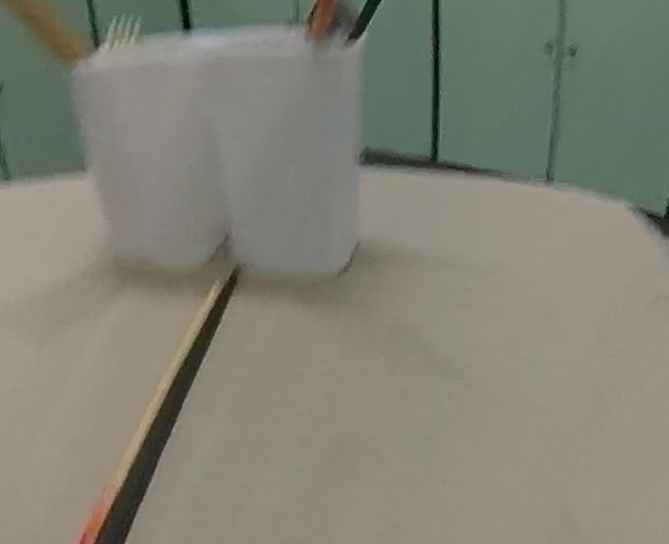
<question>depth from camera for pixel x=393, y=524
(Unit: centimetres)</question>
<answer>17.9 centimetres</answer>
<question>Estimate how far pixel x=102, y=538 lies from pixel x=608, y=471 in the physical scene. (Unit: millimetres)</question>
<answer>174 millimetres</answer>
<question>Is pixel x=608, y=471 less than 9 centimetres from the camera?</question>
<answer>Nope</answer>
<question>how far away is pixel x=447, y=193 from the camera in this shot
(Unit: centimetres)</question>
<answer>42.5 centimetres</answer>
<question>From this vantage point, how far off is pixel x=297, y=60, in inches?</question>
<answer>10.2 inches</answer>
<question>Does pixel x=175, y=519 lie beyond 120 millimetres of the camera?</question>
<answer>Yep</answer>
